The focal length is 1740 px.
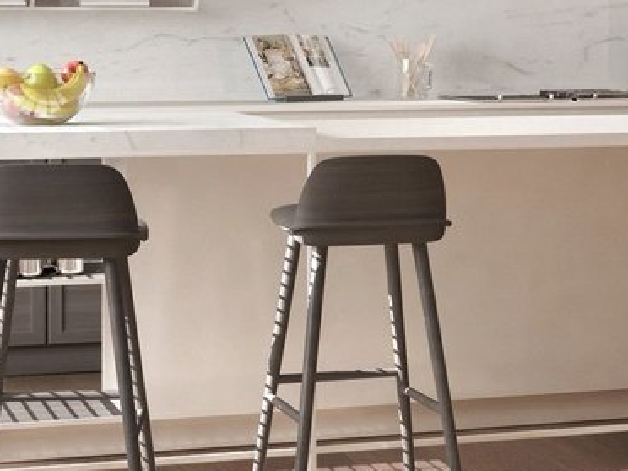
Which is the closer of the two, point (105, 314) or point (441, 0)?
point (105, 314)

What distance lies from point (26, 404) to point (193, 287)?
0.52m

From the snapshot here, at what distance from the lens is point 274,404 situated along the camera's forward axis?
4061 mm

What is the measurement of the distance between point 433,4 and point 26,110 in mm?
3087

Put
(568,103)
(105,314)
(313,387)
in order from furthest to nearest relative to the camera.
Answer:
(568,103), (105,314), (313,387)

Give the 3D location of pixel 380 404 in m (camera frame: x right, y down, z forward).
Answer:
(0.18, 0.46, 4.70)

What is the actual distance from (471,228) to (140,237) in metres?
1.31

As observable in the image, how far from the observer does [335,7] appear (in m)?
6.77

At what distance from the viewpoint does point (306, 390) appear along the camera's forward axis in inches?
150

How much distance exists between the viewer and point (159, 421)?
448cm

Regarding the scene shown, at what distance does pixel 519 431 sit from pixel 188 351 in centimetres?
93

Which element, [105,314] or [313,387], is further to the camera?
[105,314]

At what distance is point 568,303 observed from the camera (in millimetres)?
4797

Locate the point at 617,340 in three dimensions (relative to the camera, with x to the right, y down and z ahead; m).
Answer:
(0.84, 0.29, 4.86)

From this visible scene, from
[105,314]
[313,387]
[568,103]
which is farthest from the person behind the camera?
[568,103]

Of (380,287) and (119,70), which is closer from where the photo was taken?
(380,287)

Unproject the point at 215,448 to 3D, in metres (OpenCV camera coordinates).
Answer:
(-0.26, 0.56, 4.57)

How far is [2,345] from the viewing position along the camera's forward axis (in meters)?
3.70

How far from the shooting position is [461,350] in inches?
186

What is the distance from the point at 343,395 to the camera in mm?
4662

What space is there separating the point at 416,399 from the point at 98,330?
2.18 meters

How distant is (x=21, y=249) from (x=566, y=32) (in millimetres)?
3932

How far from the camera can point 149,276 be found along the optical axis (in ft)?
14.5
